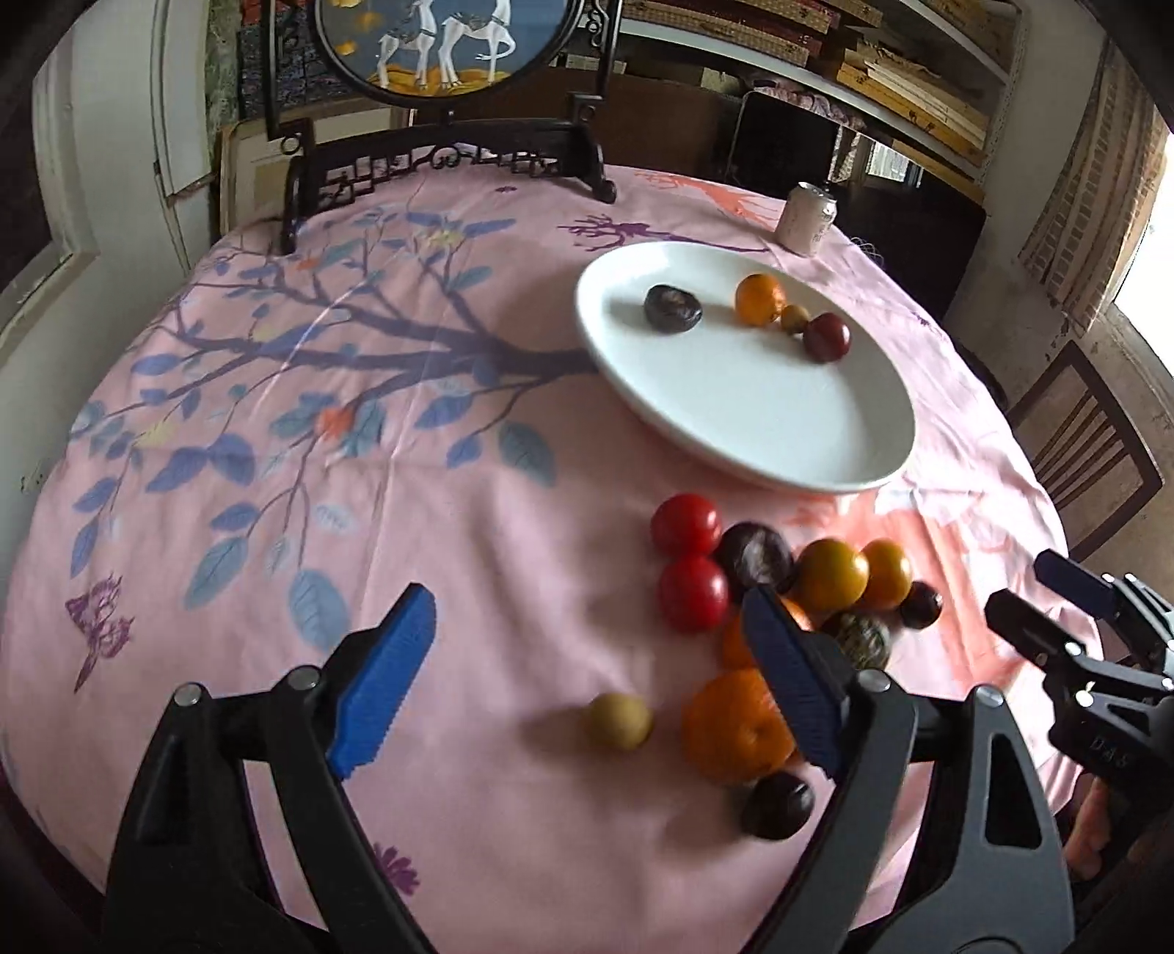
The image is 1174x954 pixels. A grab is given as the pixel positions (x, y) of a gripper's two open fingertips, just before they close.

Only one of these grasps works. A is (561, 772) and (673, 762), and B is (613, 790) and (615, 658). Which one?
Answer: B

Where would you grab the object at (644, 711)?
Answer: [[591, 670], [640, 775]]

